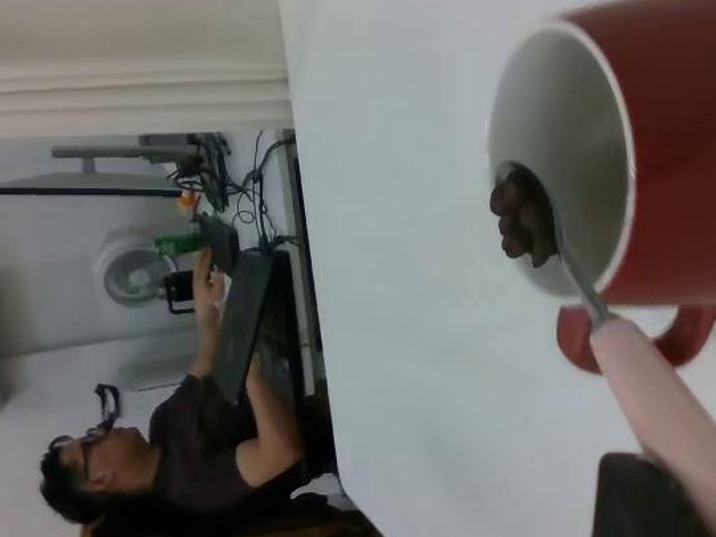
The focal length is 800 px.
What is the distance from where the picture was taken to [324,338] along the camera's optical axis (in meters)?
0.833

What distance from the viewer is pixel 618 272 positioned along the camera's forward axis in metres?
0.202

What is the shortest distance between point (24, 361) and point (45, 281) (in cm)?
26.8

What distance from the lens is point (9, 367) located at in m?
2.609

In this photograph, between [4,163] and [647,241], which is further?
[4,163]

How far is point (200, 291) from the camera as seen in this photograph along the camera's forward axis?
204.4 centimetres

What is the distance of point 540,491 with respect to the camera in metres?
0.438

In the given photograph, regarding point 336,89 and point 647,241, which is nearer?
point 647,241

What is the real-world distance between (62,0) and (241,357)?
2.162ft

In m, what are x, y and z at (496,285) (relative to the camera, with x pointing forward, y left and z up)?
(0.452, -0.078, -0.010)

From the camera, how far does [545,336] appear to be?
408 millimetres

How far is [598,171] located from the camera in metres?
0.240

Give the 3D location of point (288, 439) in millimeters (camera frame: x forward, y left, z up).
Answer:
(1701, 147, -363)

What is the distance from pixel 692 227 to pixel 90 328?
2646mm

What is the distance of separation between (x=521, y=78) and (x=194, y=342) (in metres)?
2.599

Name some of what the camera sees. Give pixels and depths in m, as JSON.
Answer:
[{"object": "seated person", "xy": [203, 451], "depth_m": 1.905}]

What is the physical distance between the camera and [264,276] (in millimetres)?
1266

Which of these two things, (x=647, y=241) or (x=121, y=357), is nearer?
(x=647, y=241)
